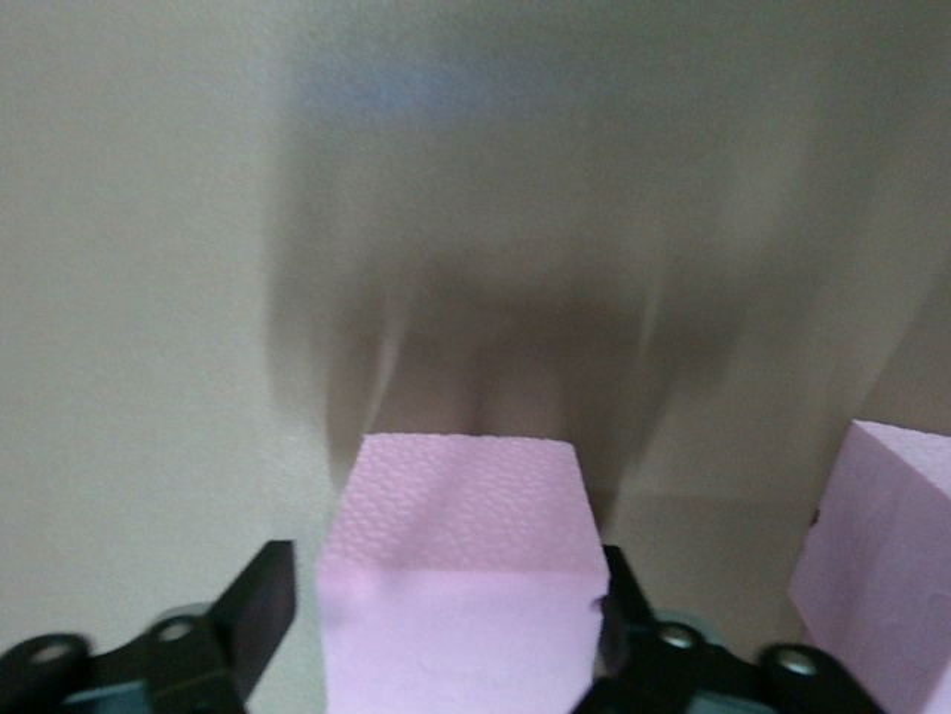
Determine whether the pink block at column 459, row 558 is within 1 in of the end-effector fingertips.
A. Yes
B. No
B.

